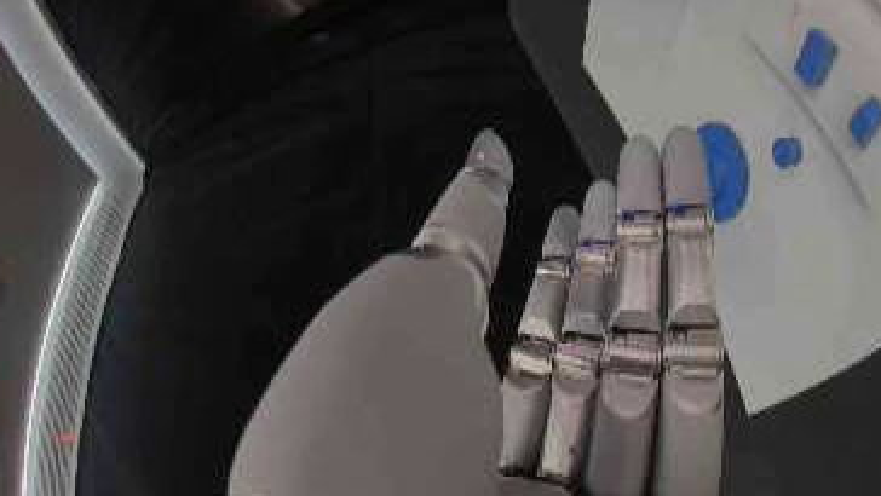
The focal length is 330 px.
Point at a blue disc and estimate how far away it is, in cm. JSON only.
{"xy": [729, 168], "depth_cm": 16.4}
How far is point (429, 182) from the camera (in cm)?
76.5
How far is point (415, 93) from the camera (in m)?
0.915
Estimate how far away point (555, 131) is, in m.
0.756
